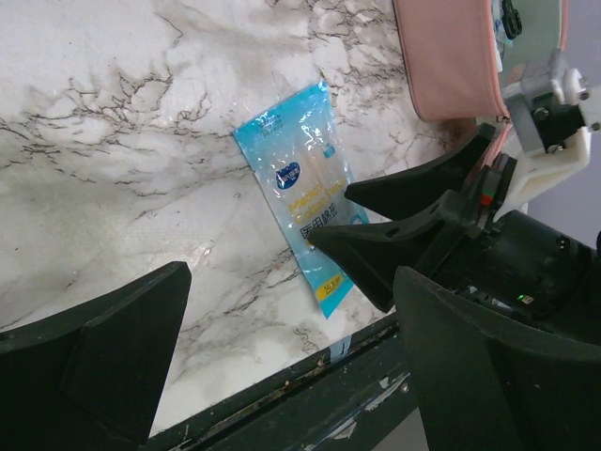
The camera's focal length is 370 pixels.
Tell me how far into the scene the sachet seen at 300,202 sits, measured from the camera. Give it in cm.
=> 29.2 centimetres
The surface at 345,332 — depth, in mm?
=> 361 millimetres
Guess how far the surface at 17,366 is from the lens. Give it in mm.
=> 60 millimetres
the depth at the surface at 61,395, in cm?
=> 7.1 centimetres
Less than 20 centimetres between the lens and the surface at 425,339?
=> Yes
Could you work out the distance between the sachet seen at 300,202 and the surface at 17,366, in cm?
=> 24.0 centimetres
